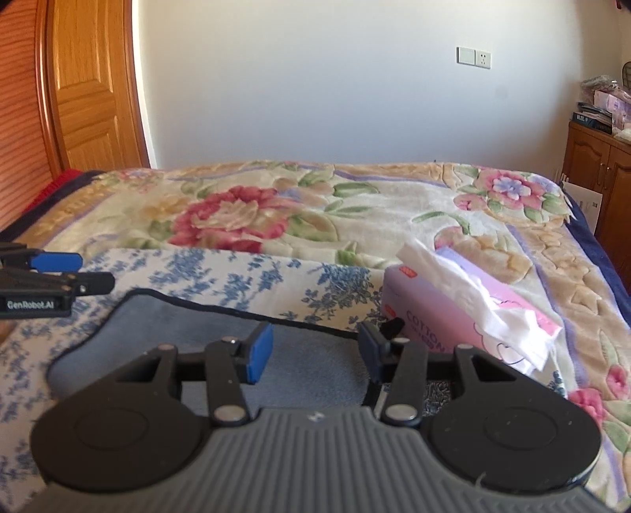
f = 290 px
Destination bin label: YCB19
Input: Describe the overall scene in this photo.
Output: A bed with floral bedding fills the middle of a room, with a grey cloth with dark edging and a pink package of tissues lying on it. Black gripper parts with blue pads are in the foreground, and another gripper is partly visible at the left. Behind the bed are a pale wall with a switch and socket plate, a wooden door on the left and a wooden cabinet on the right.
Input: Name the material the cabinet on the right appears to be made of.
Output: Brown wood
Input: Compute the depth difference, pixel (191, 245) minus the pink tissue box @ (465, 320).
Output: 28.7 cm
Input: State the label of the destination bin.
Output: The destination bin's label is YCB19.
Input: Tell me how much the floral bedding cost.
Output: The photo doesn't show what the bedding cost, so I can't tell.
